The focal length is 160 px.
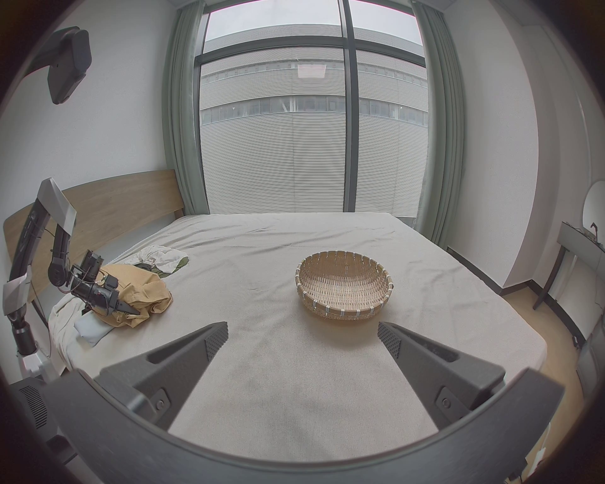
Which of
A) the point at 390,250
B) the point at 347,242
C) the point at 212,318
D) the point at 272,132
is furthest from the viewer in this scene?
the point at 272,132

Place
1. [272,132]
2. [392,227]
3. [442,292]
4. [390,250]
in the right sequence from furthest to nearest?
[272,132] > [392,227] > [390,250] > [442,292]

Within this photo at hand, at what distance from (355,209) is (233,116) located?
4.611 feet

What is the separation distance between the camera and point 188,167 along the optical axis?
1.210m

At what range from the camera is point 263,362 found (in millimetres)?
288

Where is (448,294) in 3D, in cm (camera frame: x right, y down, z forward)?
(48.9, 17.4, 41.6)

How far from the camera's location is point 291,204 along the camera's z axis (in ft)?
4.902

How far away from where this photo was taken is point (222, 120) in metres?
1.197

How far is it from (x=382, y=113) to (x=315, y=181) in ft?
2.768

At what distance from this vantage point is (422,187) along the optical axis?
1.227 m

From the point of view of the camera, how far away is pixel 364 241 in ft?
2.672

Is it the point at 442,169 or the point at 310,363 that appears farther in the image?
the point at 442,169

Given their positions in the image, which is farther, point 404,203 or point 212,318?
point 404,203

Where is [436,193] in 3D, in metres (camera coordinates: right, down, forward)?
(1.192, -0.432, 1.162)

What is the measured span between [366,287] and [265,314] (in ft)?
1.038

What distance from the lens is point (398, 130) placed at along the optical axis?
1104mm

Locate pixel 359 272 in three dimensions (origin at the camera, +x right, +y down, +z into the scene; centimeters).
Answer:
(19.4, 10.3, 53.9)

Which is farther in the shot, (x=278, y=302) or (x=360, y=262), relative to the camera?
(x=360, y=262)

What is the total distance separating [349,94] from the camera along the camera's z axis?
1024 millimetres

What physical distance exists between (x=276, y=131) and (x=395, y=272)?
141.1cm

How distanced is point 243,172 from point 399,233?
136.8cm

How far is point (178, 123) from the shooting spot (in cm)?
102.0

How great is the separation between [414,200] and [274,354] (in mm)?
1643
